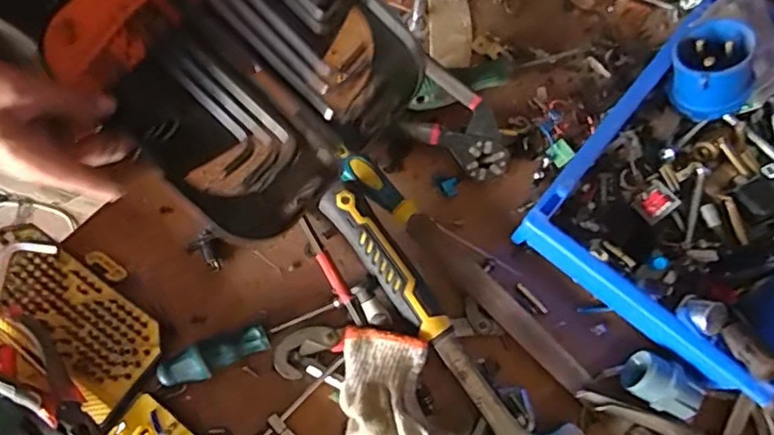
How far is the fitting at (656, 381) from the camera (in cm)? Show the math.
Opposite edges: (626, 360), (700, 409)
True span parallel to the image plane: about 7.2 cm
Span in pixels = sqrt((700 - 626)^2 + (409 - 360)^2) = 89 px
Focal length: about 550 px
Distance = focal length * true span / span in pixels = 550 * 7.2 / 89 = 44.5 cm
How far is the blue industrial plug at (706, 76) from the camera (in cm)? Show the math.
Opposite edges: (710, 19), (710, 120)
True span parallel to the image plane: about 8.5 cm
Span in pixels = 120 - 19 = 101 px
Distance = focal length * true span / span in pixels = 550 * 8.5 / 101 = 46.3 cm
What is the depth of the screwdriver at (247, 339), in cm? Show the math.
Opposite edges: (164, 387), (336, 302)
True span parallel to the image plane: about 15.9 cm
Span in pixels = sqrt((336 - 164)^2 + (387 - 302)^2) = 192 px
Distance = focal length * true span / span in pixels = 550 * 15.9 / 192 = 45.5 cm
